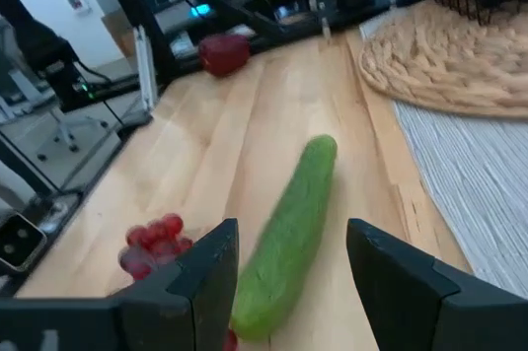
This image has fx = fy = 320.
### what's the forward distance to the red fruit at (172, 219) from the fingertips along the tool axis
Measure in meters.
0.12 m

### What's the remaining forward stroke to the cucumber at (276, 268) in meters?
0.05 m

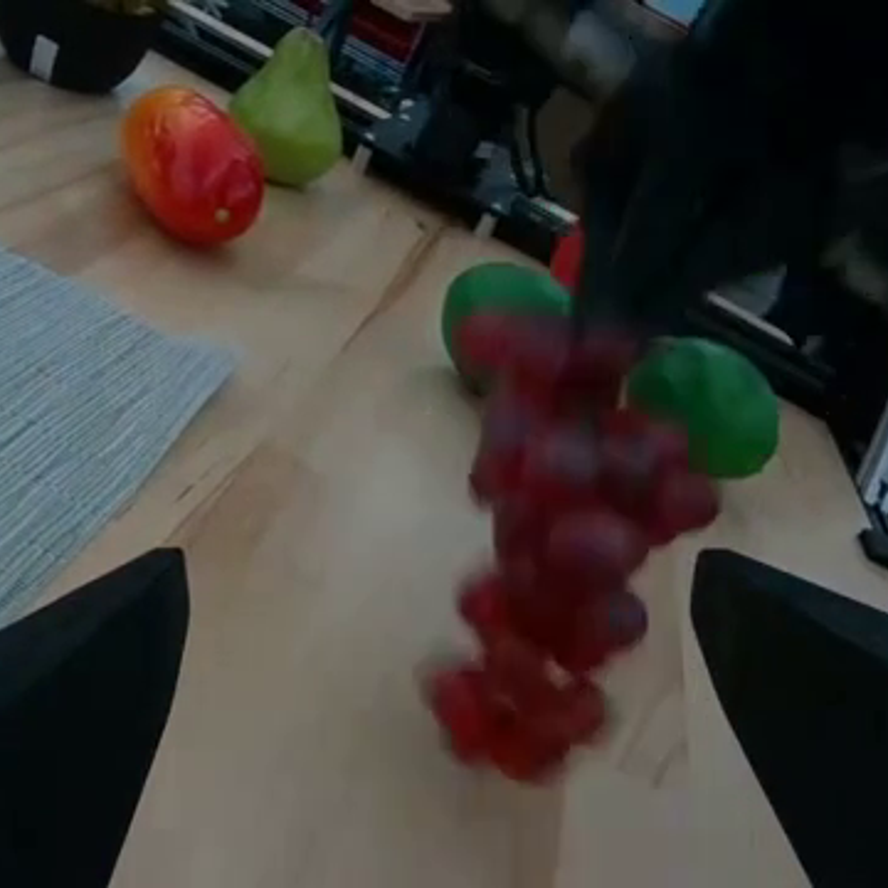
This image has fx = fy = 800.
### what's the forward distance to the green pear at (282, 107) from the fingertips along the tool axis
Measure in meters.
0.43 m

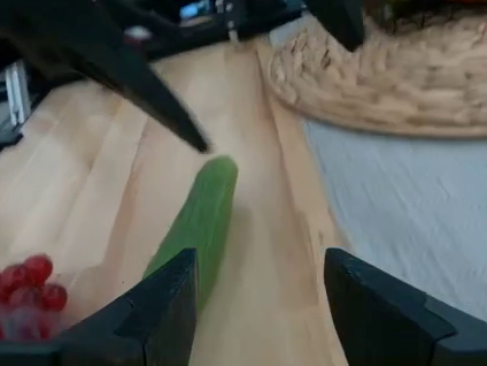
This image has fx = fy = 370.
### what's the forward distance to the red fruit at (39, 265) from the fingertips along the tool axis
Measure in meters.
0.10 m

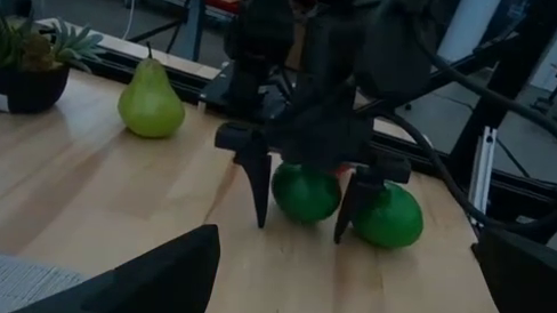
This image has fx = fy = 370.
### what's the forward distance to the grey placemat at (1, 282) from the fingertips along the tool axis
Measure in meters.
0.11 m

